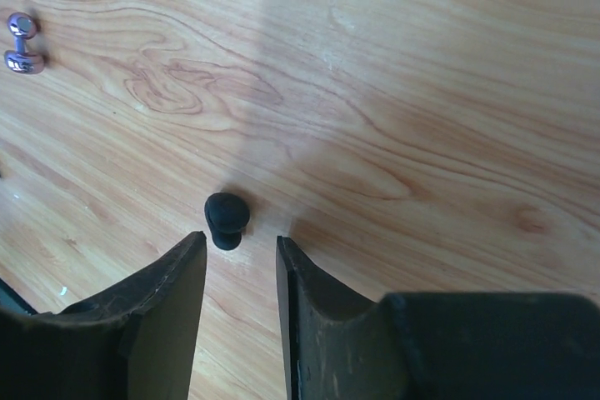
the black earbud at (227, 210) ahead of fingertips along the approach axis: 1.1 centimeters.
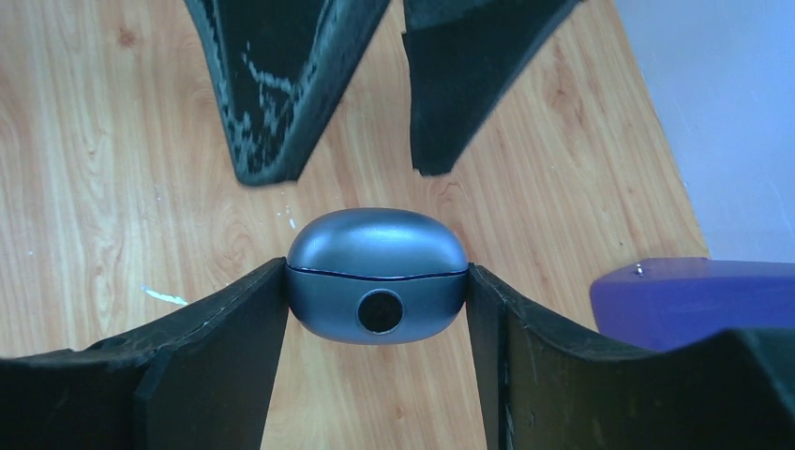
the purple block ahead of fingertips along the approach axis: 9.2 centimeters.
